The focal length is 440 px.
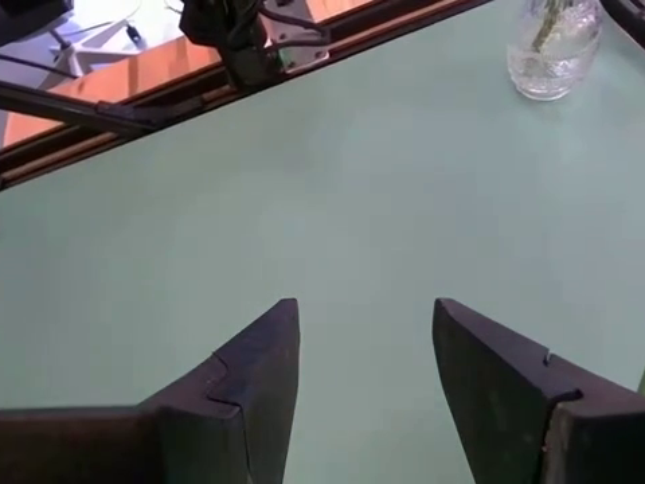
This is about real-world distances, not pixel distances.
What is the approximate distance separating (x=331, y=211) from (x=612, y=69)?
297 millimetres

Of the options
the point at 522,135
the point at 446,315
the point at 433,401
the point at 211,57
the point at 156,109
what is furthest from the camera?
the point at 211,57

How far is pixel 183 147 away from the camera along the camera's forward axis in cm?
47.8

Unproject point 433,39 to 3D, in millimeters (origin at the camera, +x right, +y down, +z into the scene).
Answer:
(120, -218, 467)

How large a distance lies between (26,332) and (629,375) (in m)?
0.505

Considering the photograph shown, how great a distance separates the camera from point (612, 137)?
36.7 centimetres

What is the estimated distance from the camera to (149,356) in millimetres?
375

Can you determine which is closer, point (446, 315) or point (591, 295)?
point (446, 315)

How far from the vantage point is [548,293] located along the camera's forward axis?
0.318 metres

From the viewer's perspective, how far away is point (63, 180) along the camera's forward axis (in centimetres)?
49.8

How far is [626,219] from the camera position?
0.330 meters

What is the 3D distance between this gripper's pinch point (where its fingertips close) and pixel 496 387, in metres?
0.039

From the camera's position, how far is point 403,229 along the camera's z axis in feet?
1.222

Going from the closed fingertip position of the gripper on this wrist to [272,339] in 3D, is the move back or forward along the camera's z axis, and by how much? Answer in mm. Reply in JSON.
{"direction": "back", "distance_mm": 29}

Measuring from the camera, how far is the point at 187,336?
37.5 cm

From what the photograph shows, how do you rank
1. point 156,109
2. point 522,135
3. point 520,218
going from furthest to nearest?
point 156,109
point 522,135
point 520,218

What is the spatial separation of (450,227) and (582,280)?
0.105 meters

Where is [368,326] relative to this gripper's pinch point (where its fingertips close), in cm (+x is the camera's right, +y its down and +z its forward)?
(2.3, 4.7, 23.2)

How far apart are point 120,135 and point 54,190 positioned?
0.313 ft

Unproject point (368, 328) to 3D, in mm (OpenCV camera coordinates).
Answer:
(36, 67, 339)

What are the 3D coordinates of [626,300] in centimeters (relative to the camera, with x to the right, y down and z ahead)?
(21.7, 4.2, 30.3)

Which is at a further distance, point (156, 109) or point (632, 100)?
point (156, 109)

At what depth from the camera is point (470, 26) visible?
46.4 cm

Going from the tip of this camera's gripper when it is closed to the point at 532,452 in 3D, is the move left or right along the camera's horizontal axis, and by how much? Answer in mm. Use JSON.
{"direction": "right", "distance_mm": 17}

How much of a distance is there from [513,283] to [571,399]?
29.1cm

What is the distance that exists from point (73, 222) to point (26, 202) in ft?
0.261

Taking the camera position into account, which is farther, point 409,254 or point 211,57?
point 211,57
